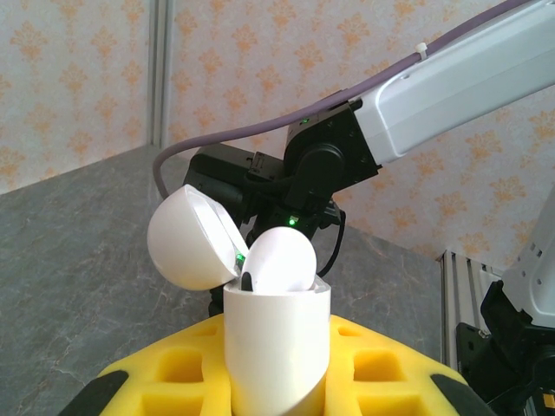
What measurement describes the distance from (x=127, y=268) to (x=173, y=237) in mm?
456

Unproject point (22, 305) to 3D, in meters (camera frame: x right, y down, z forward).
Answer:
(-0.288, 0.111, 0.387)

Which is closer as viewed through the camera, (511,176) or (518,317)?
(518,317)

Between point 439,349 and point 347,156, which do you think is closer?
point 347,156

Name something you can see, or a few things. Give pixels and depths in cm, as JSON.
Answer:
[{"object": "case", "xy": [276, 334], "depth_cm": 5.8}]

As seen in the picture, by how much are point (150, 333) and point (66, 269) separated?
154 millimetres

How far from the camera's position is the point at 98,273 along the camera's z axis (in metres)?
0.451

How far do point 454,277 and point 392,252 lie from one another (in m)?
0.117

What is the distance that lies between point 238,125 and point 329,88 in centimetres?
22.6

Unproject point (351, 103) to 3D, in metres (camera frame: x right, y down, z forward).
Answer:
(0.057, -0.077, 0.249)

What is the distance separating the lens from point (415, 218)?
69.6 cm

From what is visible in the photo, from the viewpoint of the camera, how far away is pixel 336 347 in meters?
0.071

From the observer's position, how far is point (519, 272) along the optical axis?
1.131 ft

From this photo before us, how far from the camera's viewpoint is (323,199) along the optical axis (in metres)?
0.261

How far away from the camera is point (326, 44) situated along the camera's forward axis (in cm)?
63.6

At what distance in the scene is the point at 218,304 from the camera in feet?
1.147

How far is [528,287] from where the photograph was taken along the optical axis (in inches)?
13.02

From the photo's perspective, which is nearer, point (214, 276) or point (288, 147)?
point (214, 276)
